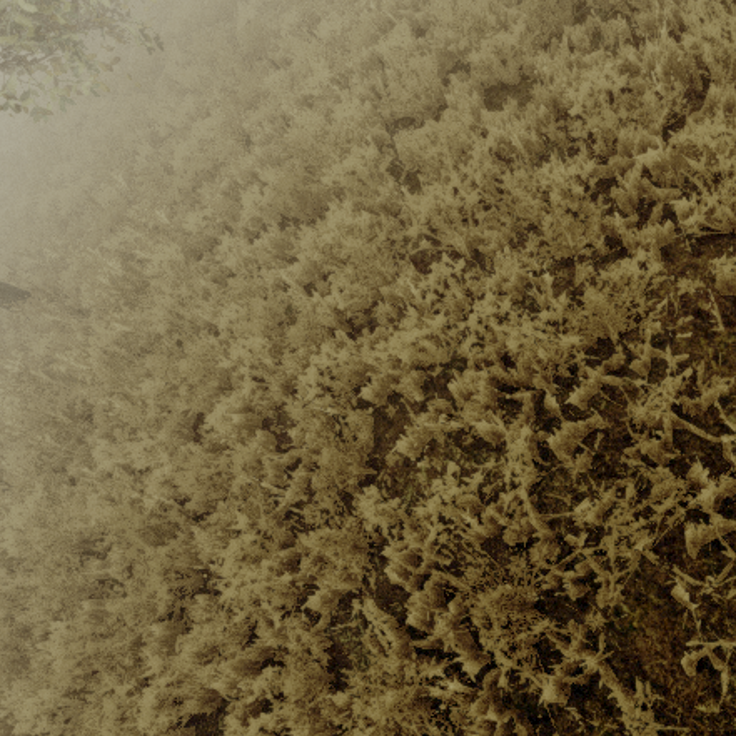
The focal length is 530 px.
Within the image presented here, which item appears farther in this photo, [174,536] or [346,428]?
[174,536]

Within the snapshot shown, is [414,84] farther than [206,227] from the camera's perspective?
No

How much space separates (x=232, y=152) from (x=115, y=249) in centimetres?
289

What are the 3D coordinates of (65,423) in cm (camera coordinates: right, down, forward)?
(-386, 69, 686)

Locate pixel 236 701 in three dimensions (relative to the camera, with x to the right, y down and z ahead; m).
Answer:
(-0.99, 2.48, 4.09)

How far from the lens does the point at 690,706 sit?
292 cm

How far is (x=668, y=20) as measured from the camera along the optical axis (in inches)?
174

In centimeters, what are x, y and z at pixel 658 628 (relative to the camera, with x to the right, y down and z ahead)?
(166, 148, 312)

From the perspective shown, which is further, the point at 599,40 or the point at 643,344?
the point at 599,40

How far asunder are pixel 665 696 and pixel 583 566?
74cm

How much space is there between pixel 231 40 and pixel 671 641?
10.7 m

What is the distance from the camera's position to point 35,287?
8.69m

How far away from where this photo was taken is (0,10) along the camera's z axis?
6.56 metres

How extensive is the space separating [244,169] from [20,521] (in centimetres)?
517

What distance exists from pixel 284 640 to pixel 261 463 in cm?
155

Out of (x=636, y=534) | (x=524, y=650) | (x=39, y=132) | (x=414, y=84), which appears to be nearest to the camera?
(x=636, y=534)

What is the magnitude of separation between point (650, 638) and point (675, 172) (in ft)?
10.5

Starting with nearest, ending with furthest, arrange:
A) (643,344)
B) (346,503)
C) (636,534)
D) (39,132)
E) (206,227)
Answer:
1. (636,534)
2. (643,344)
3. (346,503)
4. (206,227)
5. (39,132)

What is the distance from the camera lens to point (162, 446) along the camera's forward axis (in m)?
5.88

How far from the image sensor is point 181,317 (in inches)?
275

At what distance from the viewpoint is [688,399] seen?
321cm

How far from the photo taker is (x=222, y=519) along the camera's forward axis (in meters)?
4.71

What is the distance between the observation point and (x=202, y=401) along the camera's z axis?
18.7 ft
